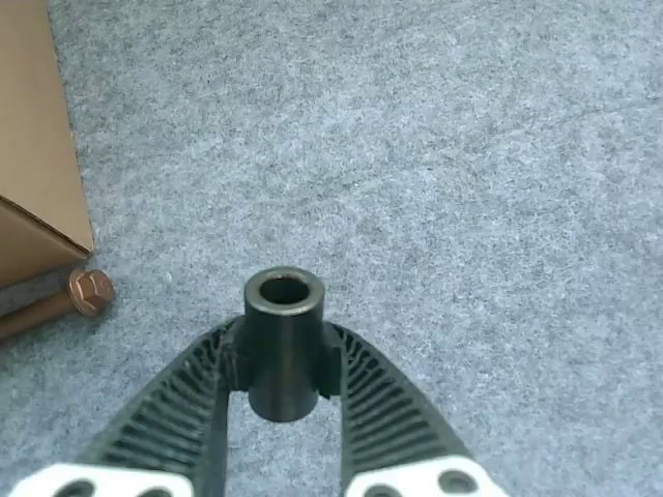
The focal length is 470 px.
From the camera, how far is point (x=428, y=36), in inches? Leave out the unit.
9.2
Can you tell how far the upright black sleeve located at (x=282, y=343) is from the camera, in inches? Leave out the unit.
4.3
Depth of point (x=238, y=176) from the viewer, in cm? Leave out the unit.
21.3
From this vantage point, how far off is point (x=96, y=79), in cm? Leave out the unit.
24.0
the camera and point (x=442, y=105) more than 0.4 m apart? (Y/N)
N
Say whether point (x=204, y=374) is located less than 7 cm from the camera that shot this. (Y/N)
N
